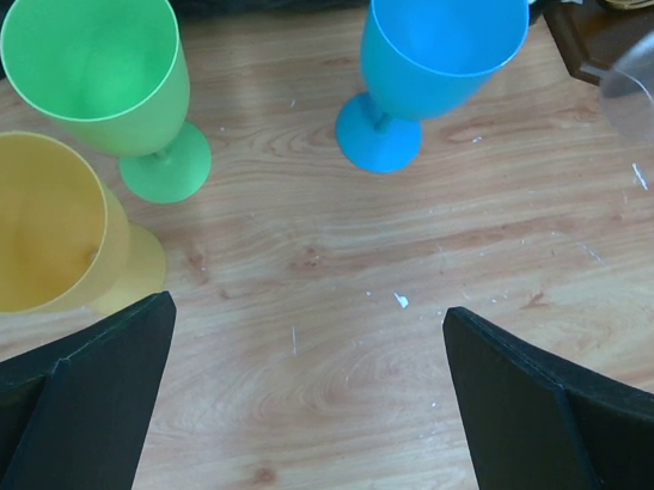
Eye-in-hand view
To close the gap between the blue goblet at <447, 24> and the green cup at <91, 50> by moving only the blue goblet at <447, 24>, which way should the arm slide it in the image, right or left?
left
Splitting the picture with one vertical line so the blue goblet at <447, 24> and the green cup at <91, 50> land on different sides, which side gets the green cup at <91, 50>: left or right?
left
